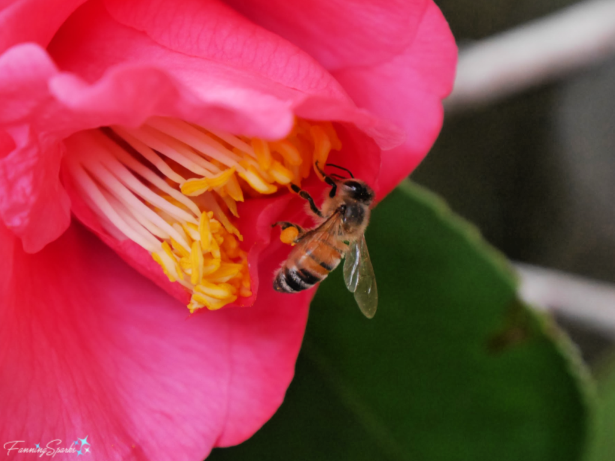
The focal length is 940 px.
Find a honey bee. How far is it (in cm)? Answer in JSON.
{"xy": [333, 242], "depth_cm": 8.9}
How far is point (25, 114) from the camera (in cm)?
6.2
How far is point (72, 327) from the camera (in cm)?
7.5
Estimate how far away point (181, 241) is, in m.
0.076
